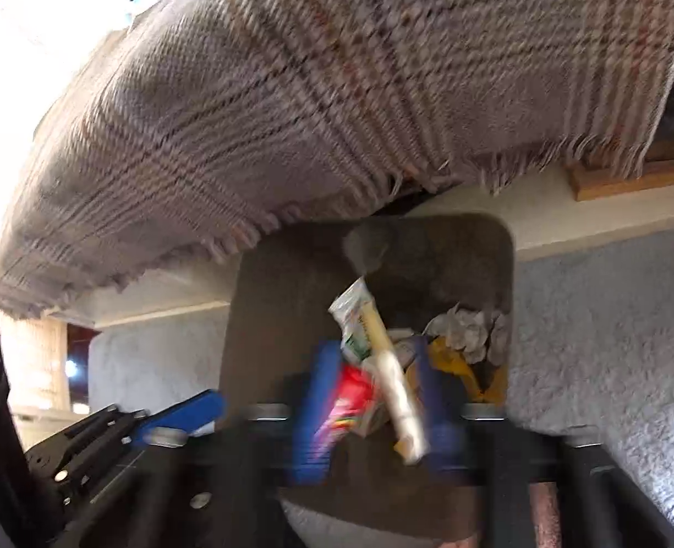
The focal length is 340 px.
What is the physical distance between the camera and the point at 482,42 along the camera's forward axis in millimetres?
89

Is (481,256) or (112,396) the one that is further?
(112,396)

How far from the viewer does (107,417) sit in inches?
6.21

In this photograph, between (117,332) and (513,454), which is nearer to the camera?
(513,454)

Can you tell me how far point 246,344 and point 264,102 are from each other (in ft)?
0.54

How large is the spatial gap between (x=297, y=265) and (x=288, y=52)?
0.15 m

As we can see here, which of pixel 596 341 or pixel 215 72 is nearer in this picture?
pixel 215 72

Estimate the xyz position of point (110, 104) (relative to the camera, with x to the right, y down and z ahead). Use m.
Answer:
(-0.101, -0.072, 0.109)

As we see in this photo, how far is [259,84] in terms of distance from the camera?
111 millimetres

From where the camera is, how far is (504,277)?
0.17m

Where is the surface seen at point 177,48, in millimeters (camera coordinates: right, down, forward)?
(-59, -79, 91)

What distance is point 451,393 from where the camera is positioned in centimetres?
8.9

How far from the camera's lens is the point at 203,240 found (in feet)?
0.78

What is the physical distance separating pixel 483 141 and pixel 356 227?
0.328 ft

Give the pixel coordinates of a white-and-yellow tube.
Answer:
[399, 394]

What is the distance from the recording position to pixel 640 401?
255mm

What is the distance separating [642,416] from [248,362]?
43.1 centimetres

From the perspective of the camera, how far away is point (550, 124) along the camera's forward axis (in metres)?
0.12
